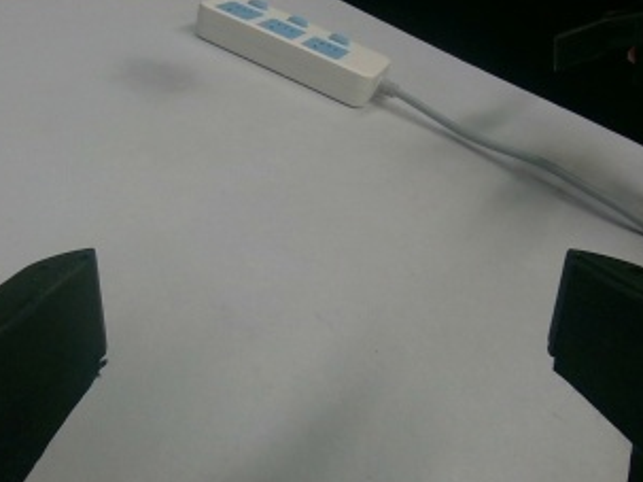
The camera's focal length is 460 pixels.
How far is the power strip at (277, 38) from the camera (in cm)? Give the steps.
Real span ≈ 16.1 cm
Endpoints: (203, 4), (376, 84)
Span in pixels = √((376 - 203)² + (84 - 4)²) = 191 px
Depth = focal length × real span / span in pixels = 460 × 16.1 / 191 = 38.8 cm
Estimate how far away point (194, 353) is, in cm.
17.6
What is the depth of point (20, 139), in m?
0.242
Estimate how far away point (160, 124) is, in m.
0.286
